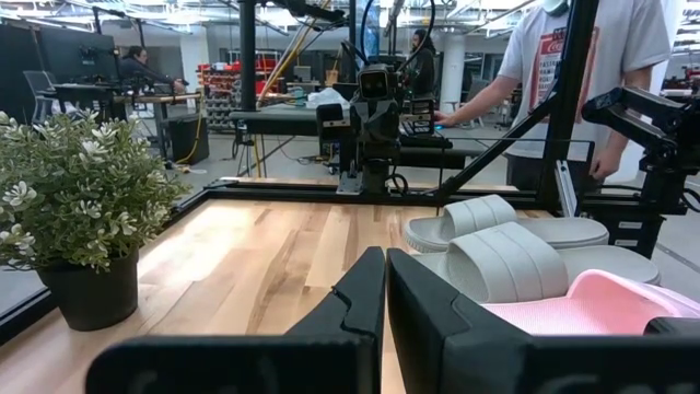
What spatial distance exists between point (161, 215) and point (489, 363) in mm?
349

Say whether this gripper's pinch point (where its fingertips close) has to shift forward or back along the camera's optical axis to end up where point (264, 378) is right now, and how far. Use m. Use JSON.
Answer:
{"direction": "back", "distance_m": 0.074}

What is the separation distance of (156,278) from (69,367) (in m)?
0.116

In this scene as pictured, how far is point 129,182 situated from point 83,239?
58 millimetres

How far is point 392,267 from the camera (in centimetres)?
9.0

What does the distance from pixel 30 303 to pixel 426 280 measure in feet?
1.434

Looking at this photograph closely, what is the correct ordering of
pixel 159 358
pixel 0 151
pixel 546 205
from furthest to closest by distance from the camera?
pixel 546 205, pixel 0 151, pixel 159 358

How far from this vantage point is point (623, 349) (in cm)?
3.5

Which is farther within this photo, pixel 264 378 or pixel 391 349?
pixel 391 349

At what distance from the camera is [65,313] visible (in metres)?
0.317

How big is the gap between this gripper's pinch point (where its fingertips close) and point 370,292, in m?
0.036

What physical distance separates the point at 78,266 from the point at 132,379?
345 mm

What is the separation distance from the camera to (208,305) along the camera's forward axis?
34.6cm

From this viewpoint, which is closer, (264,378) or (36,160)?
(264,378)

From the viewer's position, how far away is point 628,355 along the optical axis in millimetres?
35

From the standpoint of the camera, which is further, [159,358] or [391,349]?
[391,349]

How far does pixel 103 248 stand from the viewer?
11.64 inches

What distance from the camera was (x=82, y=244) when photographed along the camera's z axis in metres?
0.293

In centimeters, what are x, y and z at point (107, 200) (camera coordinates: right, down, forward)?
(-20.7, 0.0, 29.6)

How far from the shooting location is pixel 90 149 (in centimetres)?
28.8

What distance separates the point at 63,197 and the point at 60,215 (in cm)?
1.4

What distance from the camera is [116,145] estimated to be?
0.307m

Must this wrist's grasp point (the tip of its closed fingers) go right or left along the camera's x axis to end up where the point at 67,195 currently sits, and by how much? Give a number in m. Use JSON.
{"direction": "left", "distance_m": 0.242}

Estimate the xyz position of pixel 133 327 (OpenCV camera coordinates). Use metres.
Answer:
(-0.199, 0.116, 0.319)

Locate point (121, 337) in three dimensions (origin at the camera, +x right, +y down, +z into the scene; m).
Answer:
(-0.204, 0.121, 0.309)

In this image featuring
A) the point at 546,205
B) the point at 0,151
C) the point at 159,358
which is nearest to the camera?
the point at 159,358

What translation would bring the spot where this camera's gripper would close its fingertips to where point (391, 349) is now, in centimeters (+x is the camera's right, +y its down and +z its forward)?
(2.2, 10.6, 18.7)
